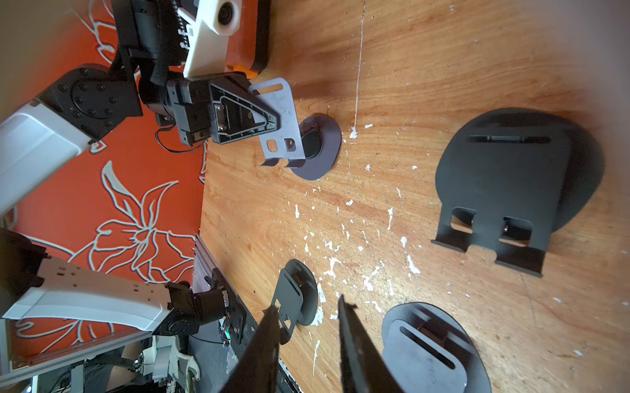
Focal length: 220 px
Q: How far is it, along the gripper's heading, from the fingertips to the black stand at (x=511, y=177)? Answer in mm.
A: 72 mm
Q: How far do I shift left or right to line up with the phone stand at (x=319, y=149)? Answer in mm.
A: 12 mm right
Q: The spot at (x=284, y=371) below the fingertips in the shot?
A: yes
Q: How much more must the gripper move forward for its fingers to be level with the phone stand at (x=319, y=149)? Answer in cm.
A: 22.4 cm
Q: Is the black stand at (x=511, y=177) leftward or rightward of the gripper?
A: right
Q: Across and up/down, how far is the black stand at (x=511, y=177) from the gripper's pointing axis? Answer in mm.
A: 133 mm right, 31 mm up
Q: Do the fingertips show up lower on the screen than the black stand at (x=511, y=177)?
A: yes
